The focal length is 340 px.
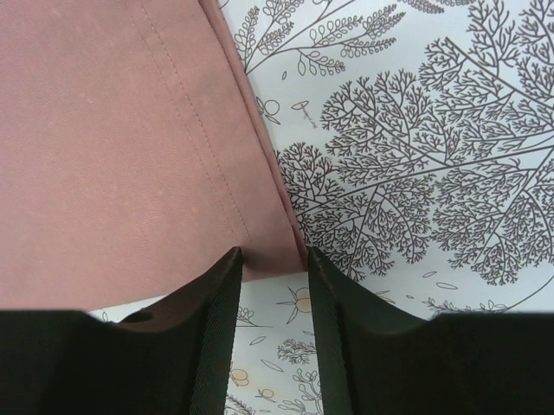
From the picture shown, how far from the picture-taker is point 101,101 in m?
0.138

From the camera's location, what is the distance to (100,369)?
0.040 meters

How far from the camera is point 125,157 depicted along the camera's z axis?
14.6 cm

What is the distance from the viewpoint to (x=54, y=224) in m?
0.168

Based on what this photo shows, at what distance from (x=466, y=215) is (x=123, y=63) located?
0.147 meters

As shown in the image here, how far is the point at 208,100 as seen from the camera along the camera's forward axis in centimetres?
13.1

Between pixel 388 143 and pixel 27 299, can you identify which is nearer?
pixel 388 143

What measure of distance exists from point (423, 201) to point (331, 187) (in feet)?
0.121

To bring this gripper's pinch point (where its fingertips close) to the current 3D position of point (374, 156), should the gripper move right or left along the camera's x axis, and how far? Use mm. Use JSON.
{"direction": "right", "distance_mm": 39}

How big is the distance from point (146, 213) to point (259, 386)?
11.7cm

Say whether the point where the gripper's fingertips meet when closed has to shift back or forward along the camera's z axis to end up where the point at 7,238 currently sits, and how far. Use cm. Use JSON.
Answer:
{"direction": "forward", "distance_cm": 2.8}

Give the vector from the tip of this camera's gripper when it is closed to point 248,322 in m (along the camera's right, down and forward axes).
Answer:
(-0.013, 0.038, 0.026)

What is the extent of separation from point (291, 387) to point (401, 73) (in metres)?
0.167

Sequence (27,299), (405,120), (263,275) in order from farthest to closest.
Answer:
(27,299)
(263,275)
(405,120)

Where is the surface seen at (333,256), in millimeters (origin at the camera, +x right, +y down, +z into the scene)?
(25, 20, 150)

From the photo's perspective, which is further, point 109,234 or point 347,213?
point 109,234

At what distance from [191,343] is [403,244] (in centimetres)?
10.4

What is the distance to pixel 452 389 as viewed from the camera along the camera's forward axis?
0.113ft

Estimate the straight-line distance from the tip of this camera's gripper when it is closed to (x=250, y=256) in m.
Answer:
0.013

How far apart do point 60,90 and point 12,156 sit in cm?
4.4

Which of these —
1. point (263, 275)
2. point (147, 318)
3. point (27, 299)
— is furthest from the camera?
point (27, 299)

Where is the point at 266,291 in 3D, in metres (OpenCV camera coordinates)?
(-0.005, 0.039, 0.165)

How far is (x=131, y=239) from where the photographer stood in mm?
164

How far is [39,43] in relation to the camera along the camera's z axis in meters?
0.132

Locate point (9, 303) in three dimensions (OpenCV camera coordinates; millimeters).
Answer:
(-157, 54, 197)

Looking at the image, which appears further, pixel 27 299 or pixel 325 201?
pixel 27 299

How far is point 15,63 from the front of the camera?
0.449 feet
